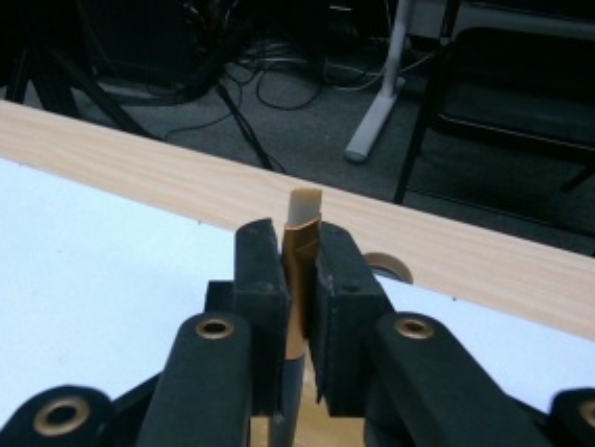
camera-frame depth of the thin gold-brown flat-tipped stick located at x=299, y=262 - 0.092m
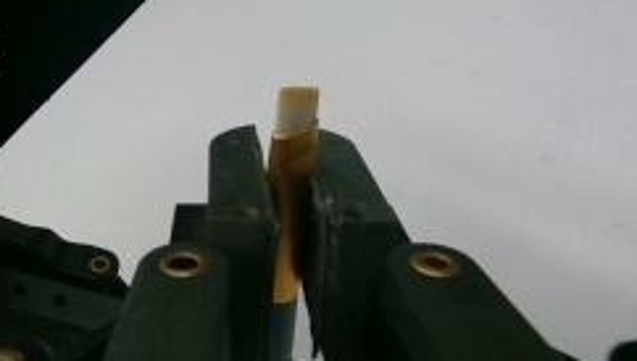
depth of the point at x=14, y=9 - 0.926m
